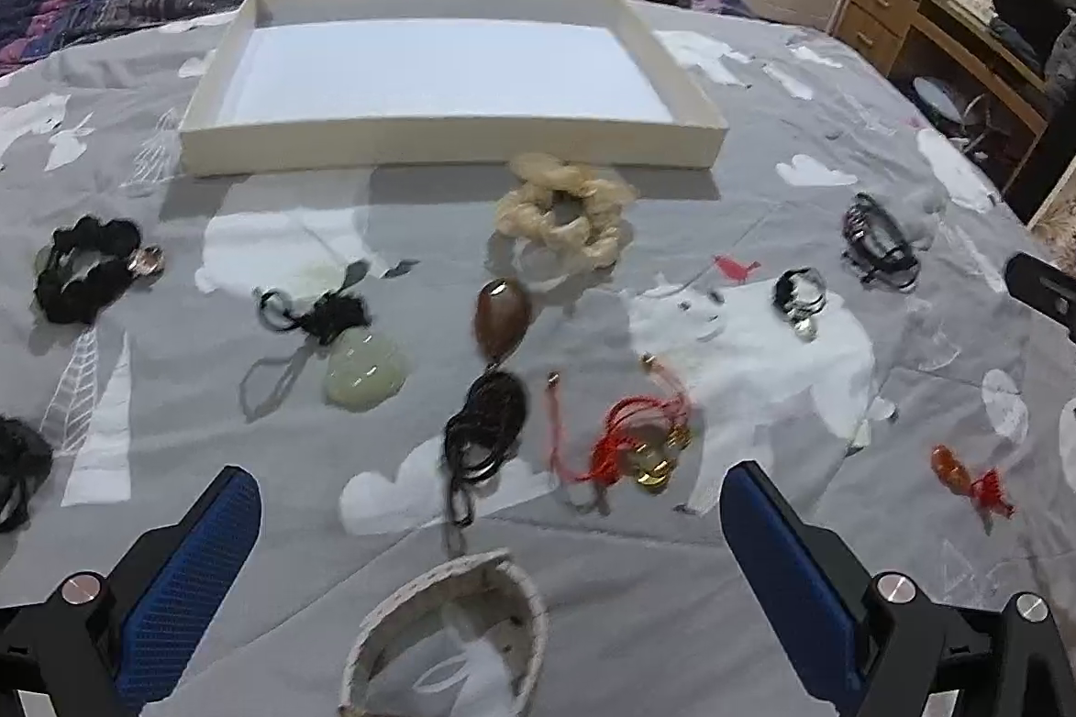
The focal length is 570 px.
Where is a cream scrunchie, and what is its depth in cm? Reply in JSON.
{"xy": [526, 215], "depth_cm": 26.3}
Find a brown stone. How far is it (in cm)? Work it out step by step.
Position in the image: (500, 322)
Edge pixels: (474, 316), (529, 324)
Apparent size = √((529 - 474)² + (324 - 316)²) = 56 px
True size ≈ 2.4 cm
Distance from the camera = focal length × true size / apparent size = 570 × 2.4 / 56 = 24.4 cm
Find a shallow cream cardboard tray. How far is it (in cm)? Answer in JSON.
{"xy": [332, 70], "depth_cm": 38.1}
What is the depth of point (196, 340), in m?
0.234
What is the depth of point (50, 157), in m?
0.306
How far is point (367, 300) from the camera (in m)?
0.257
